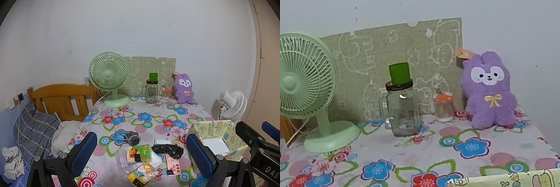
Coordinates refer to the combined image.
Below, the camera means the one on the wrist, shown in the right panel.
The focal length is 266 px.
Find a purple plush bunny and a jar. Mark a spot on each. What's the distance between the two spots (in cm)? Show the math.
Purple plush bunny: pixel (489, 90), depth ≈ 67.5 cm
Jar: pixel (402, 109), depth ≈ 66.3 cm
Gap across the image ≈ 22.7 cm
Depth gap = 67.5 - 66.3 = 1.2 cm
Straight-line distance = √(gap across the image² + depth gap²) = √(22.7² + 1.2²) = 22.7 cm
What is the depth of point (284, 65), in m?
0.51
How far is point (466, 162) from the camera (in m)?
0.55
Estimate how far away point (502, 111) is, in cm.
67.3
